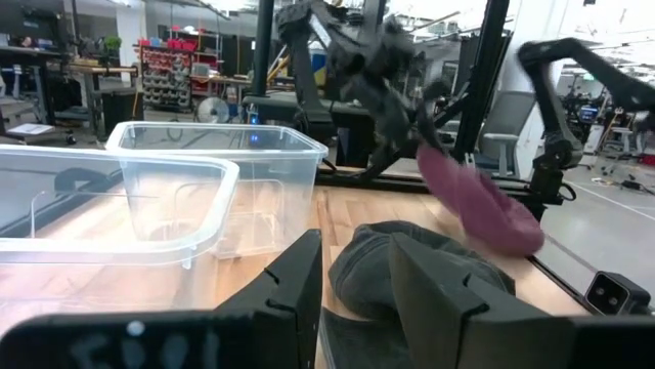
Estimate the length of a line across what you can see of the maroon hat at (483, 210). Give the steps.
Actual size ≈ 24.4 cm
Edge pixels: (417, 157), (536, 252)
Size in pixels = √((536 − 417)² + (252 − 157)²) = 152 px
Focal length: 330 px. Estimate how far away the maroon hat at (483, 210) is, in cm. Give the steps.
Distance from the camera = focal length × actual size ÷ size in pixels = 330 × 24.4 ÷ 152 = 53.0 cm
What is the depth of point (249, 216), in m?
0.44
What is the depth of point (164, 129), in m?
0.46
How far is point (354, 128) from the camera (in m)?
1.12
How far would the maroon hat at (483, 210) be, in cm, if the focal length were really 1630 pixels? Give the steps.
Distance from the camera = focal length × actual size ÷ size in pixels = 1630 × 24.4 ÷ 152 = 261.7 cm
